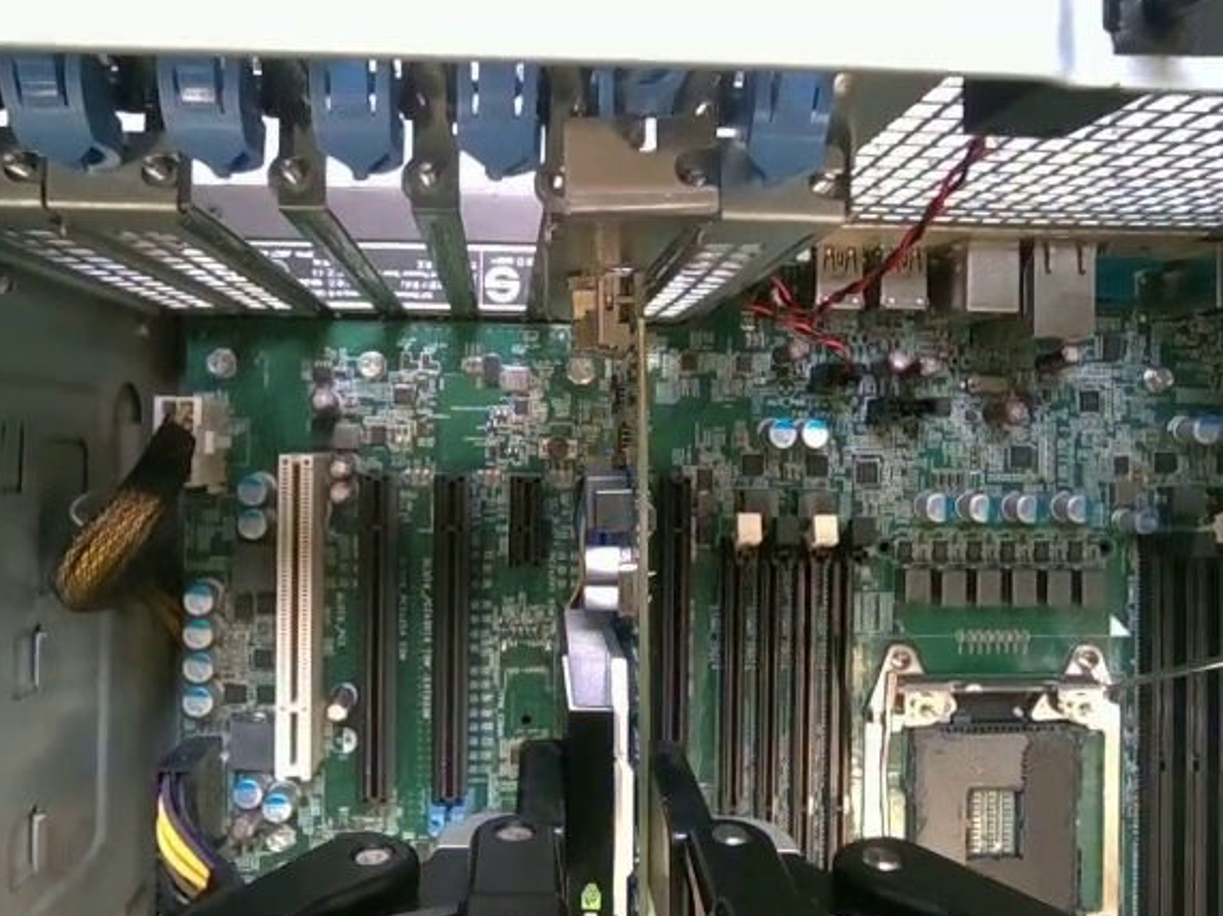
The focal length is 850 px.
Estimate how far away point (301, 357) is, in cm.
23.7
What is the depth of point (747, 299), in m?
0.23
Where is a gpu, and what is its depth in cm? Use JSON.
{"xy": [595, 700], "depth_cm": 12.2}
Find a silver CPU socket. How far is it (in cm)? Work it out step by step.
Pixel: (1000, 788)
Edge pixels: (861, 786), (1123, 786)
Apparent size = 1123 − 861 = 262 px
Physical size ≈ 7.8 cm
Depth = focal length × physical size / apparent size = 850 × 7.8 / 262 = 25.3 cm
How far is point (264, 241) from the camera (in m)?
0.15
